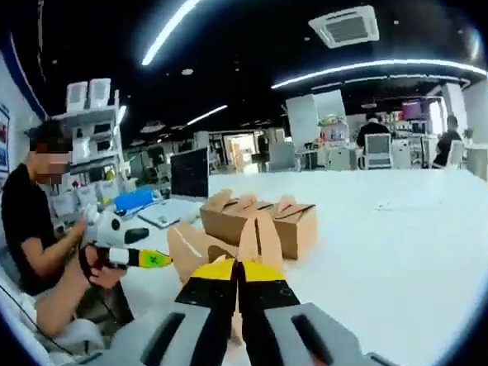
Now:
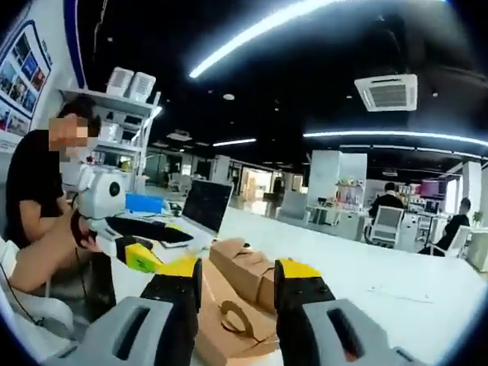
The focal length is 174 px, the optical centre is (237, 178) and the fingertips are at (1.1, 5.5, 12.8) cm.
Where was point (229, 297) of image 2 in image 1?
[213, 243]
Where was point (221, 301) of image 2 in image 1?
[207, 250]
